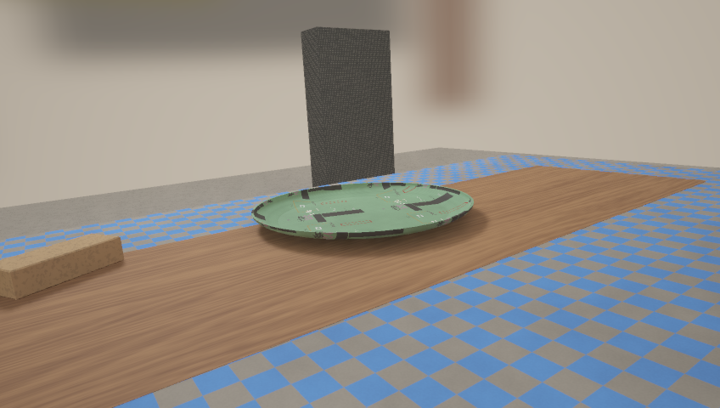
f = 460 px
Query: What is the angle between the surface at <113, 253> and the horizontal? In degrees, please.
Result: about 90 deg
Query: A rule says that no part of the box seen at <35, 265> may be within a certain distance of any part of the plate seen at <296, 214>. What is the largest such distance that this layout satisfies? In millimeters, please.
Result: about 98 mm
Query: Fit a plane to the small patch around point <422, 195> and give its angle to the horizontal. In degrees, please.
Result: about 17 deg
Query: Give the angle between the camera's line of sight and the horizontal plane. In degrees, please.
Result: about 13 deg
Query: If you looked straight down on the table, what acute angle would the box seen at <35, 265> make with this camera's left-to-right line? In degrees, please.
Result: about 65 deg
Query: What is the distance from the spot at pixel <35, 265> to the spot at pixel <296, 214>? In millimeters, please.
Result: about 206 mm
